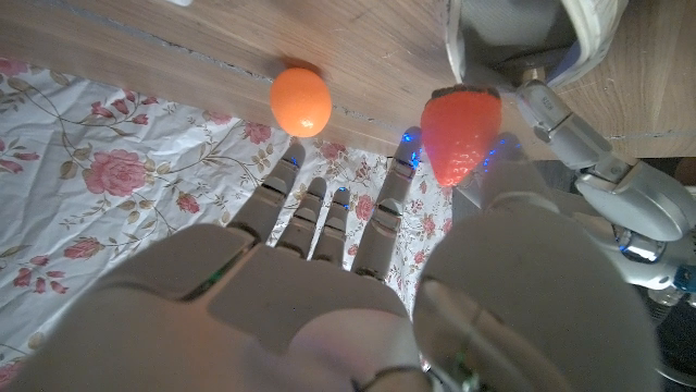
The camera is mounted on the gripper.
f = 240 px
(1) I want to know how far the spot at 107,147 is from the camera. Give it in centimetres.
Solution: 42.3 cm.
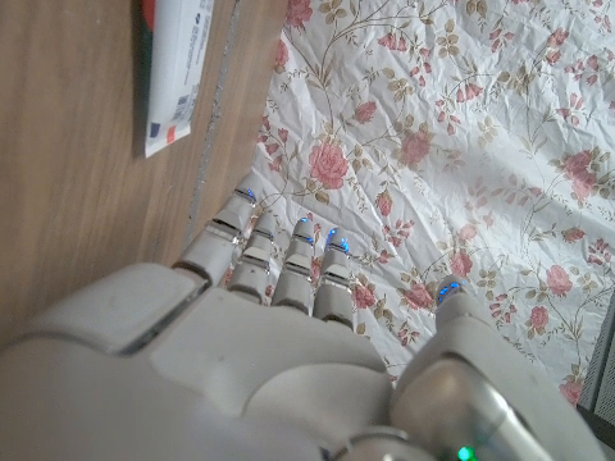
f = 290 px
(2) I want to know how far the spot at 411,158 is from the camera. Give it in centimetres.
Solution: 55.8 cm.
